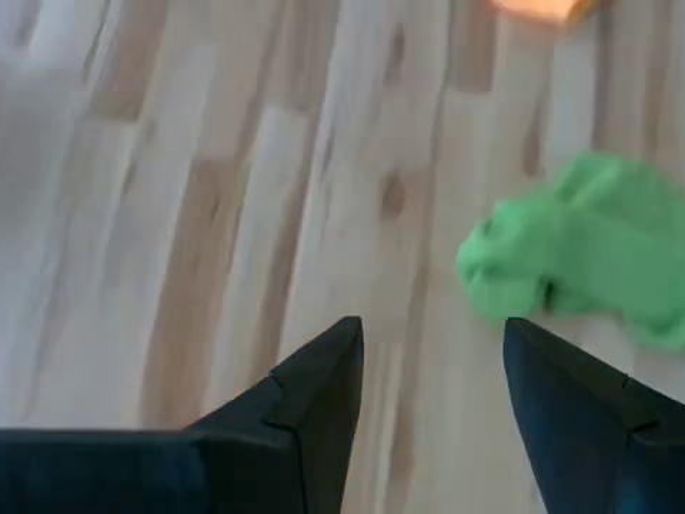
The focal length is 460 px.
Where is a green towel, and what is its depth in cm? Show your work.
Pixel: (601, 271)
Edges: (595, 311), (621, 157)
Size in the image = sqrt((621 - 595)**2 + (311 - 157)**2) = 156 px
Actual size ~ 11.3 cm
Depth = focal length * actual size / size in the image = 460 * 11.3 / 156 = 33.3 cm
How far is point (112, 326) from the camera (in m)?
0.318
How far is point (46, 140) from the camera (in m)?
0.334
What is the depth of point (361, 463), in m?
0.320
